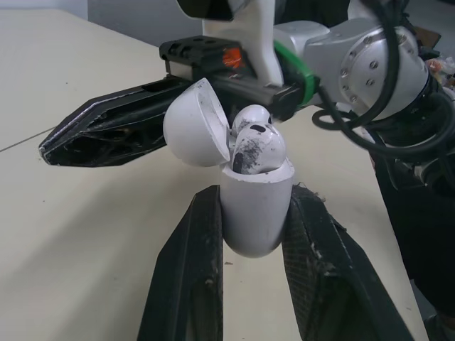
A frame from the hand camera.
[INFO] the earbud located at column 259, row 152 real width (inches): 0.5
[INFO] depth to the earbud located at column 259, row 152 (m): 0.072
